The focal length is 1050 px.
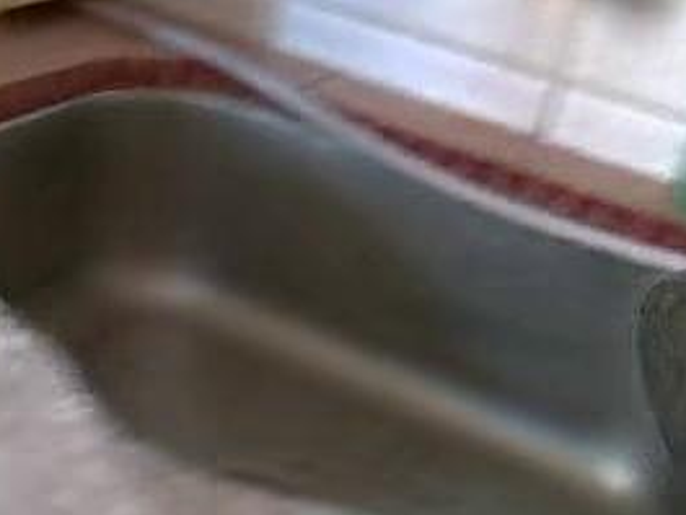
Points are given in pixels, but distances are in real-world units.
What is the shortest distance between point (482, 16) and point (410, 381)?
8.83 inches

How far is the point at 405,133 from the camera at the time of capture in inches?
23.99

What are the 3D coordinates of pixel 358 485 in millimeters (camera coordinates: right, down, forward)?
(6, 125, 576)

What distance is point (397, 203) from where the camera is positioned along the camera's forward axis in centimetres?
59.1

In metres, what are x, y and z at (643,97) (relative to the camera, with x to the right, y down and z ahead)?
(0.170, -0.093, 0.618)

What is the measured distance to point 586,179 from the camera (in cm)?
60.3

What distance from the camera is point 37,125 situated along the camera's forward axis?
1.811 feet

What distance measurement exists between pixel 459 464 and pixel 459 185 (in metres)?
0.16

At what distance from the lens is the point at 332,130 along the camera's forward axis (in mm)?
595

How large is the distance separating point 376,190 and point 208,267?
12.8 cm

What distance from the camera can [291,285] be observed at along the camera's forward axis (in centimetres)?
64.0

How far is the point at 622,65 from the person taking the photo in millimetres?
616

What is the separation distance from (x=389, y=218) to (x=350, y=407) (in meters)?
0.12

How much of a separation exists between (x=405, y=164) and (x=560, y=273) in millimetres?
102

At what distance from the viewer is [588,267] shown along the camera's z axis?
55.7 cm

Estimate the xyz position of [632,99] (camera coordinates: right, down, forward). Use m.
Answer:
(0.165, -0.092, 0.620)

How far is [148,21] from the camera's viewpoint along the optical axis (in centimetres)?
65.6

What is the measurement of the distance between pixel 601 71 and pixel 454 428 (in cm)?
22.5
